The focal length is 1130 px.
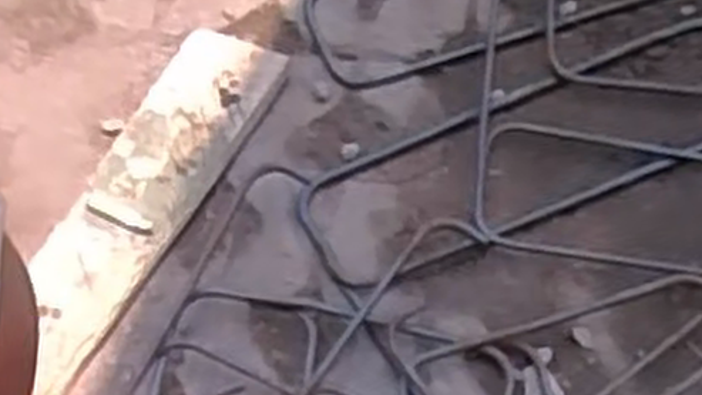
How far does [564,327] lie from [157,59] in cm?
34.8

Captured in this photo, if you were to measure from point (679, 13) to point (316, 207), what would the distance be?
30.6cm

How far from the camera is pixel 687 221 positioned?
2.416ft

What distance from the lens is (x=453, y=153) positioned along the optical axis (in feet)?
2.516

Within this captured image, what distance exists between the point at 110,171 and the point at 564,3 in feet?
1.134

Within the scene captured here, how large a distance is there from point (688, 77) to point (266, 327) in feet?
1.139

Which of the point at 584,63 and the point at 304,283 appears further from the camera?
the point at 584,63

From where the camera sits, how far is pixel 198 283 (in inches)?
28.26

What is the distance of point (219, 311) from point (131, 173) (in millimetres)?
119

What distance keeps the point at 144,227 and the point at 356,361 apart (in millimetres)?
161

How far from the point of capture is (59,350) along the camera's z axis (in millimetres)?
691

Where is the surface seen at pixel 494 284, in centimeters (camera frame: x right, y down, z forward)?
(9.1, 5.5, 71.5)

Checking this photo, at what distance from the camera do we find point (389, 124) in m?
0.785

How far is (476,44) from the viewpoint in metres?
0.816

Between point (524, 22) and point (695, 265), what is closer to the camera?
point (695, 265)

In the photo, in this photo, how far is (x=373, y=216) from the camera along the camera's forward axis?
0.747m

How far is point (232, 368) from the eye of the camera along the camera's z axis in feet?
2.203

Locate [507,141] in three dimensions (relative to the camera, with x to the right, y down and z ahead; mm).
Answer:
(107, -38, 771)

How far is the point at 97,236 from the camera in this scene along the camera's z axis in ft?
2.390

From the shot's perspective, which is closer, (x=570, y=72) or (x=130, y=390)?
(x=130, y=390)

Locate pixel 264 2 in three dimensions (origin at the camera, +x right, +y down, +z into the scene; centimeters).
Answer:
(-6.4, -14.4, 85.1)
